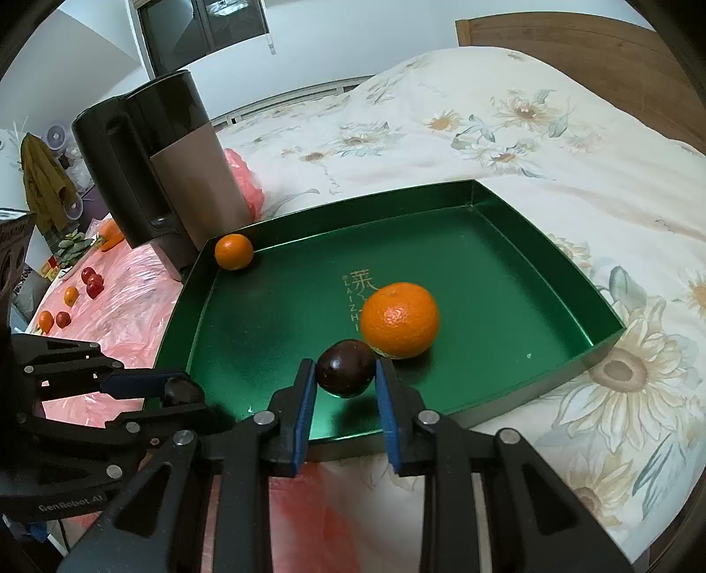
What distance is the spot at (538,274) from the camera at? Roughly is fine. Reply in plain English. The scene depth at the spot at (538,274) is 18 cm.
Between the spot at (538,274) and the spot at (471,341), how far is it? Roughly is fine. Reply in plain English. The straight-line distance between the spot at (471,341) and the spot at (538,274) is 9 cm.
Depth estimate for the spot at (471,341), please. Roughly is fine. Reply in plain English. In camera coordinates, the spot at (471,341) has a depth of 16 cm.
am i right that the spot at (402,339) is further from camera than the spot at (498,247)
Reply YES or NO. NO
I need to know which is nearer the camera, the spot at (287,409) or the spot at (566,244). Reply in plain English. Of the spot at (287,409) and the spot at (566,244), the lower depth value goes to the spot at (287,409).
